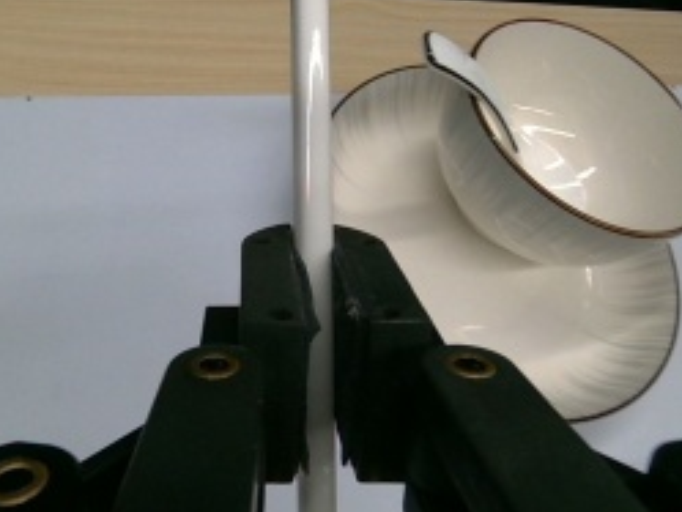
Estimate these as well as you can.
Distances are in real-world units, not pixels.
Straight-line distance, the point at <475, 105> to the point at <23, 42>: 22.3 cm.
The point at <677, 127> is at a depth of 28.5 cm.
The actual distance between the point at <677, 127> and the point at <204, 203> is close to 21.3 cm.
